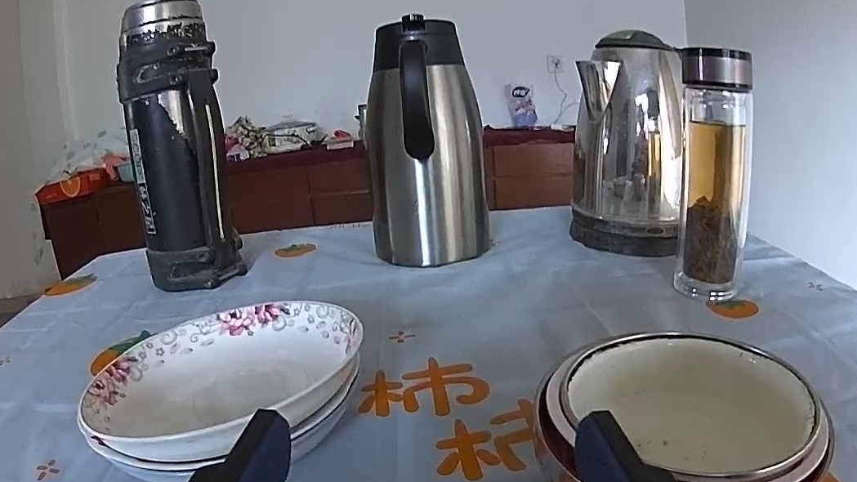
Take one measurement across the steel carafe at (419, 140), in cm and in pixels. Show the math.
Physical size ≈ 12.1 cm
Edge pixels: (366, 146), (481, 135)
Apparent size = √((481 − 366)² + (146 − 135)²) = 116 px
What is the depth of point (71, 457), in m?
0.247
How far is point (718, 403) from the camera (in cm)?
19.1
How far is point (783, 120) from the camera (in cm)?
162.8
